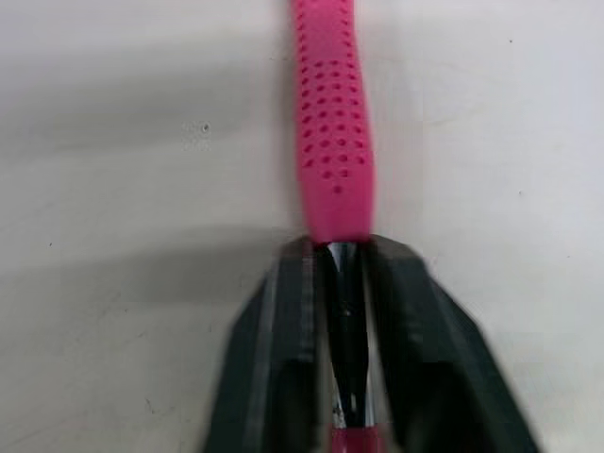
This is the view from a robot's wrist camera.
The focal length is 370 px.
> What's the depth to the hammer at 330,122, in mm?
It's 97 mm away.
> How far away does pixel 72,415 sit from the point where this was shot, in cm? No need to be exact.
9 cm or so.
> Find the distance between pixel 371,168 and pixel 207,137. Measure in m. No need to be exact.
Roughly 0.05 m.
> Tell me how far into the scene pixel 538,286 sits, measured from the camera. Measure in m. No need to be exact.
Roughly 0.10 m from the viewpoint.
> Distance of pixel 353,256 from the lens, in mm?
90 mm.
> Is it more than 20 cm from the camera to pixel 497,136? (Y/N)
N.
